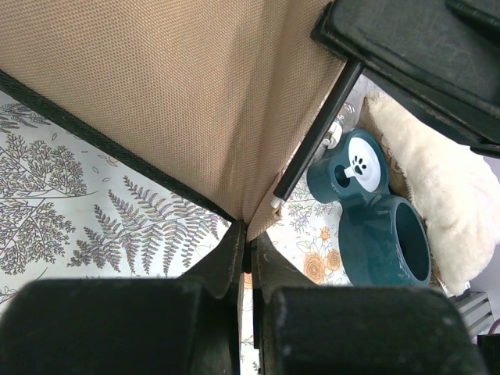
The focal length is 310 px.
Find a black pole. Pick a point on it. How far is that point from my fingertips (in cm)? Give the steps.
Where the fingertips would meet: pixel (247, 229), depth ≈ 14.9 cm
Black pole: pixel (353, 68), depth ≈ 9.8 cm
Ahead = object depth − fingertip depth = 9.8 − 14.9 = -5.1 cm
Right of the fingertips ≈ 3.5 cm
Down from the fingertips ≈ -5.9 cm
Total distance = √(ahead² + right² + down²) = √((-5.1)² + 3.5² + (-5.9)²) = 8.5 cm
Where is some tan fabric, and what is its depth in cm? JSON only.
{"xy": [207, 87], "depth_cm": 11.4}
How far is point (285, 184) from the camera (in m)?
0.11
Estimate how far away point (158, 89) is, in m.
0.11
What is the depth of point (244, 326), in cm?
8.7
